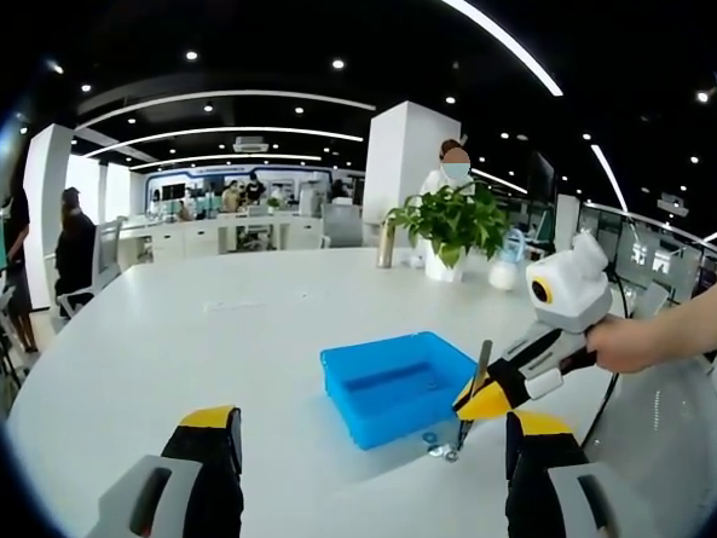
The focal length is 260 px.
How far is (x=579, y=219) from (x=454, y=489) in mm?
6764

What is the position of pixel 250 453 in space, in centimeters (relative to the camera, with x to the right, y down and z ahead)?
(-11.1, 17.8, 18.6)

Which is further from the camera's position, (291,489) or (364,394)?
(364,394)

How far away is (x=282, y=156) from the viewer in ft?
16.44

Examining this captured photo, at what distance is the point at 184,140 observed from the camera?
154.89 inches

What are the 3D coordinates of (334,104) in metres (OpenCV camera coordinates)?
(-0.421, -2.587, 3.384)

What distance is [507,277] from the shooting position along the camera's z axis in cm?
72.6

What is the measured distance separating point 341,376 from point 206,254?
248.8 cm

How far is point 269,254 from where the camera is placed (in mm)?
1025

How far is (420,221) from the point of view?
74.4 centimetres

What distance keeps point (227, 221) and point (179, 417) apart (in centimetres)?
268.1

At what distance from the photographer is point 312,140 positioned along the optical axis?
4.82 meters

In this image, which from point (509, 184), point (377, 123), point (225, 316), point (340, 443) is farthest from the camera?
point (509, 184)

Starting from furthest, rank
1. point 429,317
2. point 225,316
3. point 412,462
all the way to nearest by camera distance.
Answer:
point 429,317, point 225,316, point 412,462

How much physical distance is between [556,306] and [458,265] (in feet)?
2.04

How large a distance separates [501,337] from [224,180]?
5.71 metres

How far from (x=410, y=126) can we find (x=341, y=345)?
10.360 feet

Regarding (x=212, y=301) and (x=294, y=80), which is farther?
(x=294, y=80)

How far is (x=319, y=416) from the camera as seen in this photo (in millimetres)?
251

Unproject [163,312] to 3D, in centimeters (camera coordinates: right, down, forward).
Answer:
(-44.2, 8.6, 44.5)

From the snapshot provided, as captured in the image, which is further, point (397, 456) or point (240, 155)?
point (240, 155)

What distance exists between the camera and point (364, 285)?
0.71 metres

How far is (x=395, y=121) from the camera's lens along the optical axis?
9.620 feet
